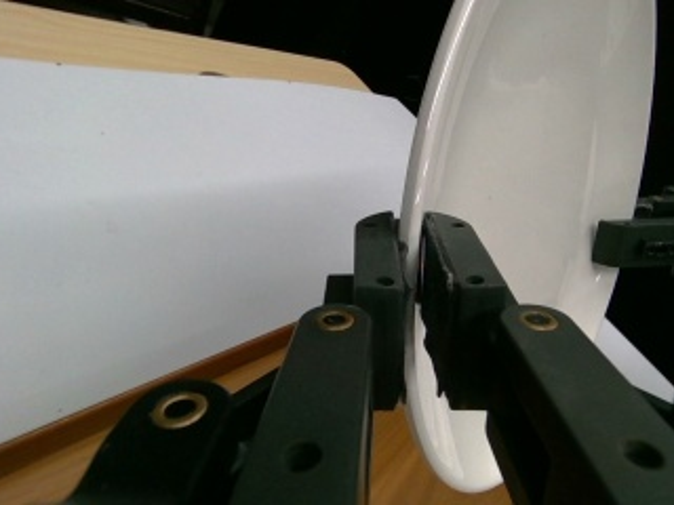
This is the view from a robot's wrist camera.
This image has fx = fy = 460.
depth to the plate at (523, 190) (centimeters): 17.8
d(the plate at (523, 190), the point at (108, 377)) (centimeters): 18.9
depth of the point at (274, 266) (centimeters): 29.0
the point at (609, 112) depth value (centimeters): 19.8
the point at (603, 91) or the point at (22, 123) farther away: point at (22, 123)
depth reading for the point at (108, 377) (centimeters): 20.1
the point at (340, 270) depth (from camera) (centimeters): 31.8
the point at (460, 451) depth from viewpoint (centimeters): 15.8
